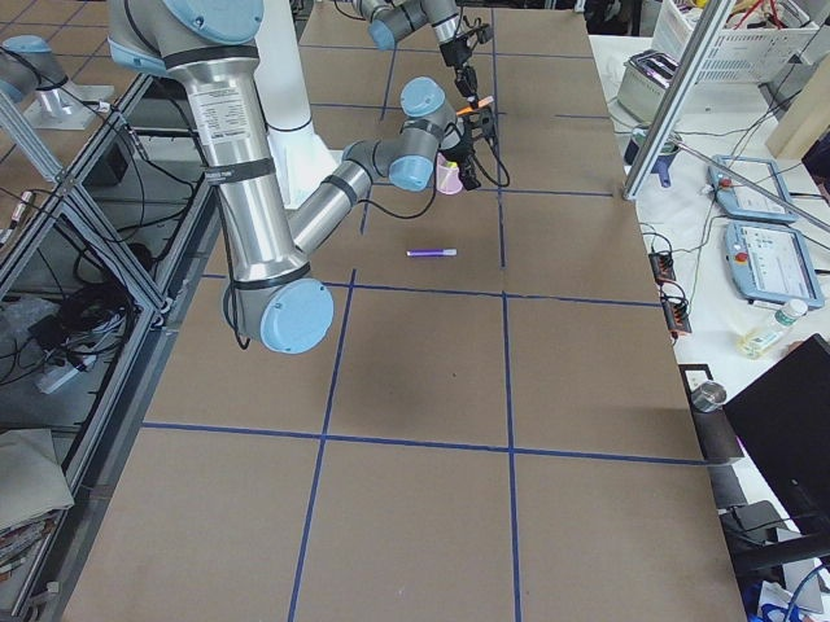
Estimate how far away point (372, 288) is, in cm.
125.8
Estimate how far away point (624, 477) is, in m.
0.978
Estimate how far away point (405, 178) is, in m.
0.877
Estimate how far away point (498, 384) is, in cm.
109.5
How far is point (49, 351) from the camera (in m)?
1.938
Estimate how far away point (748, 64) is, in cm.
193.5
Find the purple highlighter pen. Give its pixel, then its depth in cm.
(440, 253), 131.6 cm
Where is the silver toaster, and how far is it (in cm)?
(646, 77), 175.2 cm
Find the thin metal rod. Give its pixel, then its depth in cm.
(808, 218), 149.3 cm
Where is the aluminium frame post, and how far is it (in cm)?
(685, 88), 113.4 cm
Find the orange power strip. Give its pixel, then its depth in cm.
(663, 266), 137.5 cm
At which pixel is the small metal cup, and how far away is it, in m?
(710, 397), 1.095 m
